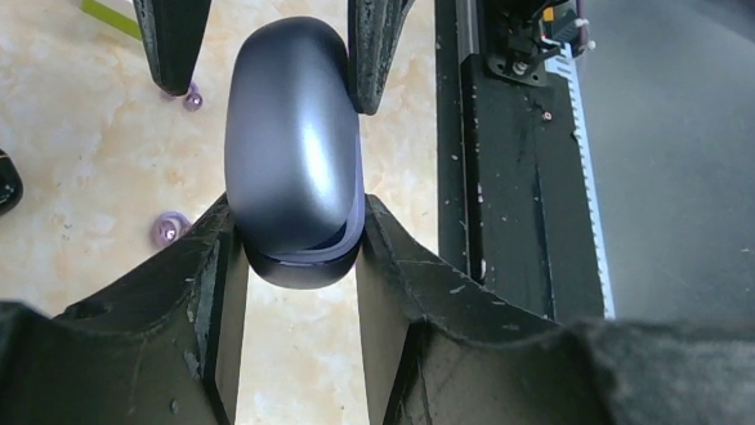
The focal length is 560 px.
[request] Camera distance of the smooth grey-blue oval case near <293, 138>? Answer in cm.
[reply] Approx. 11.2 cm.
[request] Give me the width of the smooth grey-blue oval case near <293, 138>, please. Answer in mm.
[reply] Approx. 30 mm.
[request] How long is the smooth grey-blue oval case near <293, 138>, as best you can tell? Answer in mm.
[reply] Approx. 60 mm.
